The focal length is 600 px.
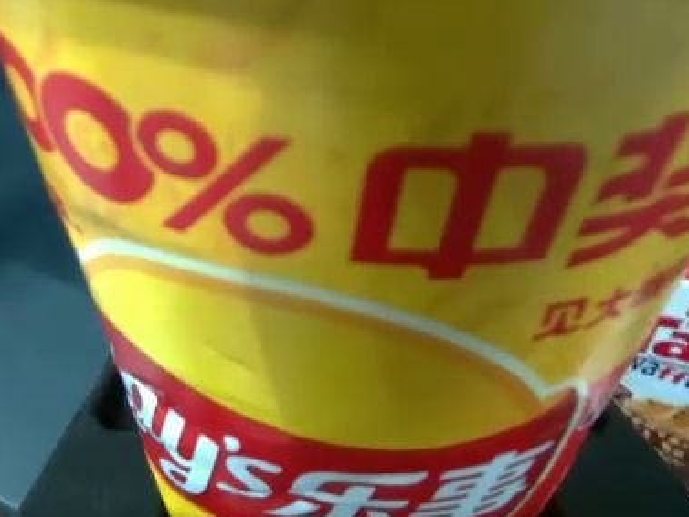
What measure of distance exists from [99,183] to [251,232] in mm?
12

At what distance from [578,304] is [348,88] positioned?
0.026m

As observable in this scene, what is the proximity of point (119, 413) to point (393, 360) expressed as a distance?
0.186 ft

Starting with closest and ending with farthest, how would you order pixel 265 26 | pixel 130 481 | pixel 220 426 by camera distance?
pixel 265 26
pixel 220 426
pixel 130 481

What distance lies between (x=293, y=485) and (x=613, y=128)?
43 mm

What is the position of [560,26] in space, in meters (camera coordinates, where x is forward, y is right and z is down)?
(0.034, 0.012, -0.013)

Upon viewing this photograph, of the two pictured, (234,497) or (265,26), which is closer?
(265,26)

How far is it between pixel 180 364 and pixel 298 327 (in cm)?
1.3

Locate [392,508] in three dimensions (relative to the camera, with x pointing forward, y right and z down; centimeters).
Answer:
(6.2, 0.5, 2.6)

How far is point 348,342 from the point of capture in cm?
4.7

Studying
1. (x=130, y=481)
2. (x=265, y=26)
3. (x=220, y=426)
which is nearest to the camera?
(x=265, y=26)

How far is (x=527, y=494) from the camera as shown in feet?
0.226

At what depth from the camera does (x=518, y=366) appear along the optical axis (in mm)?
52

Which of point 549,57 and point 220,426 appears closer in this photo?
point 549,57

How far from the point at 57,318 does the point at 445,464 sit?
336 mm

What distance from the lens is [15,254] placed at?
36.8cm

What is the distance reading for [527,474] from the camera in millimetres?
65

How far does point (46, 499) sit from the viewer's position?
0.238 feet

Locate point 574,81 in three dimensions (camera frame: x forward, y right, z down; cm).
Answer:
(3.6, 1.3, -1.0)

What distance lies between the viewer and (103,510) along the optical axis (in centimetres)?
7.2

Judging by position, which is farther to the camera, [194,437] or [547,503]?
[547,503]

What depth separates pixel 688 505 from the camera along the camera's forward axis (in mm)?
79

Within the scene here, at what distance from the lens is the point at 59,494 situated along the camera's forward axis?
0.073m
